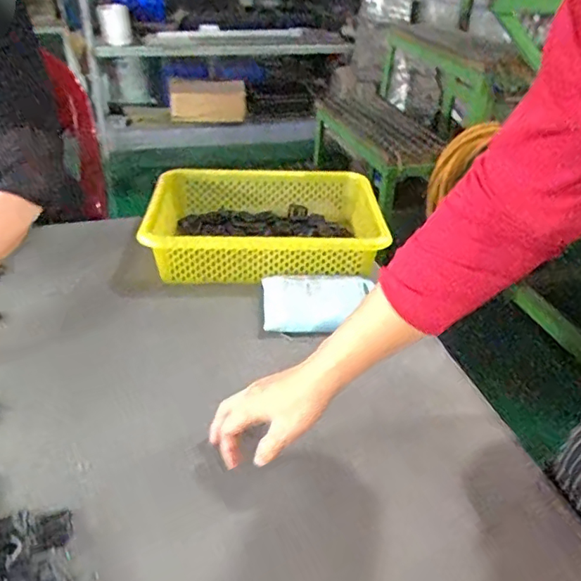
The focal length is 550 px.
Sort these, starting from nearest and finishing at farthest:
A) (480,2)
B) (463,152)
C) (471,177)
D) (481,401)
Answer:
(471,177) < (481,401) < (463,152) < (480,2)

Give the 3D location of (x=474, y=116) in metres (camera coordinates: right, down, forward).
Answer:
(0.760, -0.719, 2.261)

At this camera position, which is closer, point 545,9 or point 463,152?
point 463,152

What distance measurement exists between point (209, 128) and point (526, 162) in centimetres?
263.2

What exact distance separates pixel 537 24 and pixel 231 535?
2416 millimetres

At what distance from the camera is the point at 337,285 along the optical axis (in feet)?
2.52

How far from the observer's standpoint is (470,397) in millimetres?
638

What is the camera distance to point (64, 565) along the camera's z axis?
0.45 metres

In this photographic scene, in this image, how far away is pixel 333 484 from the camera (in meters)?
0.55

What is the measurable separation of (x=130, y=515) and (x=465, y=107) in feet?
7.10

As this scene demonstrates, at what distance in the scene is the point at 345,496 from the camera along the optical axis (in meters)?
0.53

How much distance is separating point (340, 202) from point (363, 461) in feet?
1.74

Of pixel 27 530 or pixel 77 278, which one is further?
pixel 77 278

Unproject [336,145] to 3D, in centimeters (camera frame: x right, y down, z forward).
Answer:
(21.4, -67.2, 254.3)

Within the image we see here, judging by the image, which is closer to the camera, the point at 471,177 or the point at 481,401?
the point at 471,177

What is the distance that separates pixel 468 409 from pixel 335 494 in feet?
0.64

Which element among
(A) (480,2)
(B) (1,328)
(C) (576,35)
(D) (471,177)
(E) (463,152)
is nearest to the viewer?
(C) (576,35)

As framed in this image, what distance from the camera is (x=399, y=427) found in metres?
0.61

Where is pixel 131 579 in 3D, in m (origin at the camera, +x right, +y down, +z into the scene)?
(-0.130, 0.236, 0.446)

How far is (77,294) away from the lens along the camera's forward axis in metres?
0.81

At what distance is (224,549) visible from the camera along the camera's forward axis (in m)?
0.48

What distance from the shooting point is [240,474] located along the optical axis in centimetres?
54.1

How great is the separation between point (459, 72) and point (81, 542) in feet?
7.39
